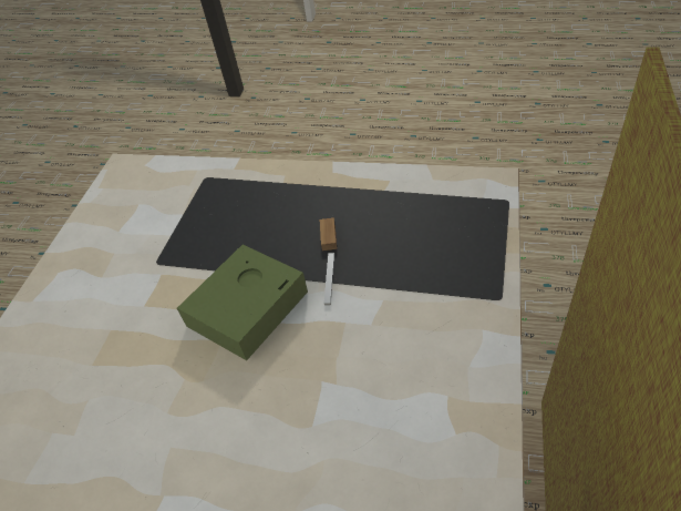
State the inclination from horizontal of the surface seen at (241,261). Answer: 1 deg
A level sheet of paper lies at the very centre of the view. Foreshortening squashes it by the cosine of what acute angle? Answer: 44 deg
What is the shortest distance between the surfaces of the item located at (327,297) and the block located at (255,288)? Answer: 1.2 in
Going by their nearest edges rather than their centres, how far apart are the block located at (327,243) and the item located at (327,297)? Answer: 0.5 in
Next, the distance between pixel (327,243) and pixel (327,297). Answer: 4.5 in
